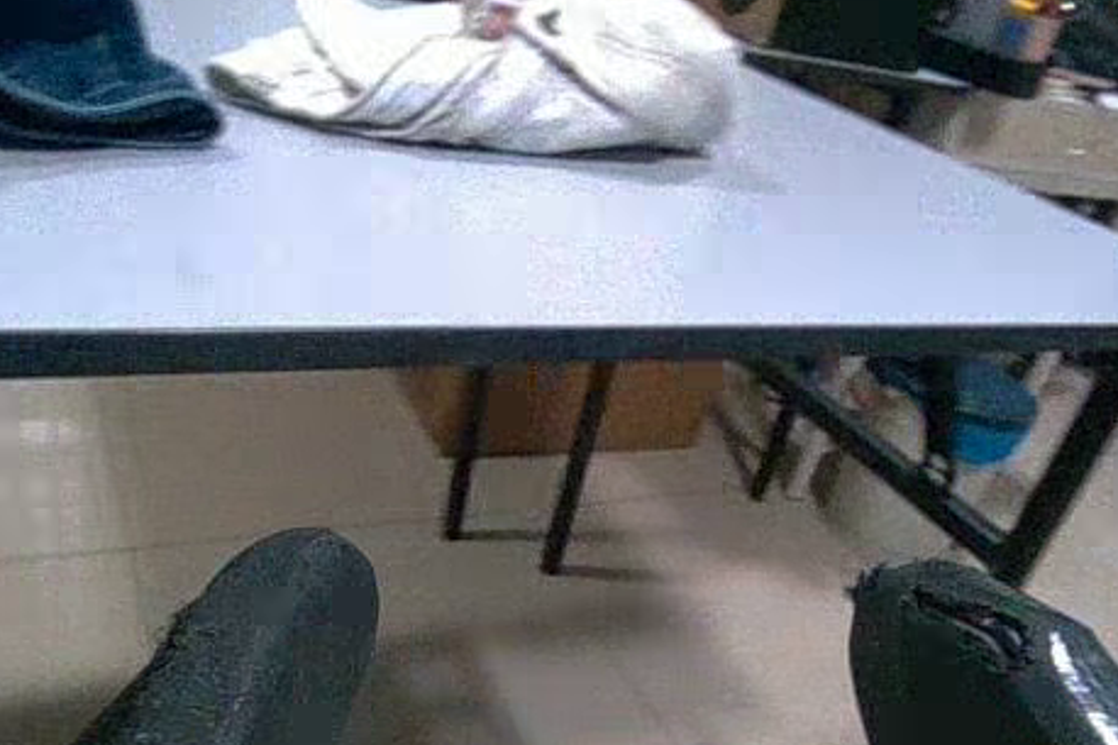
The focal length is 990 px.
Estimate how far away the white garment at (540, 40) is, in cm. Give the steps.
Actual span ≈ 26.6 cm
Edges: (299, 16), (739, 60)
Span in pixels = √((739 − 299)² + (60 − 16)²) = 442 px
Depth = focal length × actual span ÷ span in pixels = 990 × 26.6 ÷ 442 = 59.6 cm
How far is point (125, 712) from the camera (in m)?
0.067
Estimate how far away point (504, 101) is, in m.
0.517
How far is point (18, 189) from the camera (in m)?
0.359
